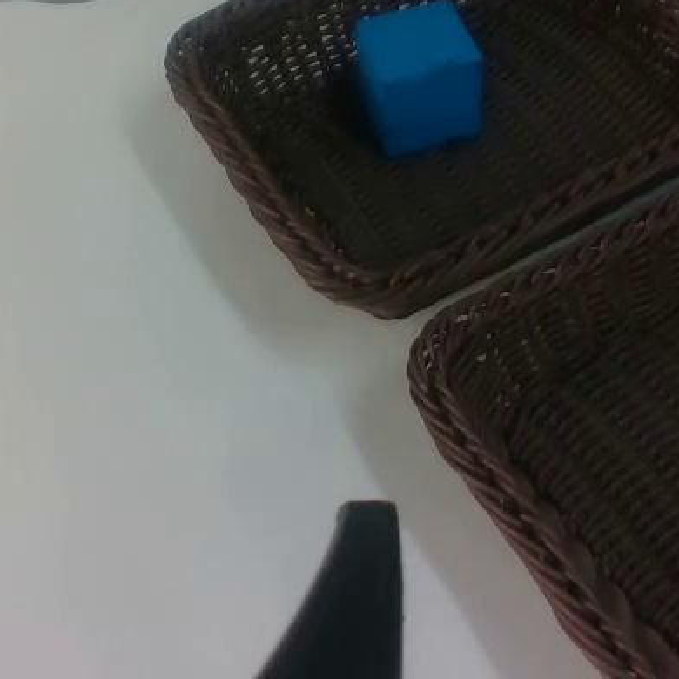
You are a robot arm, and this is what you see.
required jaw opening for the blue cube: 6.0 cm
